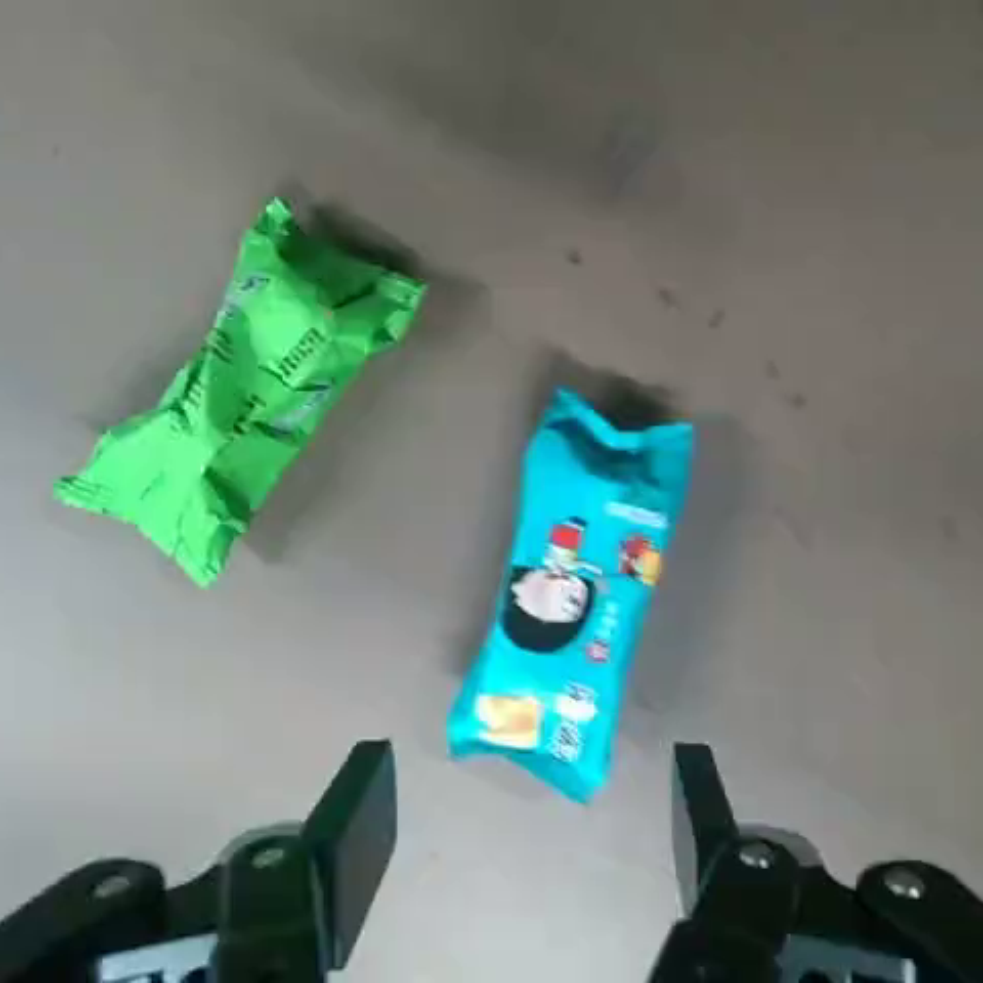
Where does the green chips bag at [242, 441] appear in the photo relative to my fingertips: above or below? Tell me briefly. The green chips bag at [242, 441] appears above the fingertips in the photo.
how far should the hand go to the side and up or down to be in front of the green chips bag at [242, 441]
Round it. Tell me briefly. Roughly 10 cm left and 6 cm up.
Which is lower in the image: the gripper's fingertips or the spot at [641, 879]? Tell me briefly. In the image, the spot at [641, 879] appears lower than the gripper's fingertips.
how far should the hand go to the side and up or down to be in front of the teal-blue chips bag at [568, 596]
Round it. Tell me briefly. Roughly 0 cm right and 1 cm up.
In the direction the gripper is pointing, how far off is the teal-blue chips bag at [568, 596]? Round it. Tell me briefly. 10 cm.
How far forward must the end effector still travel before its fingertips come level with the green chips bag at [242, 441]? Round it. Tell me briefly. About 10 cm.
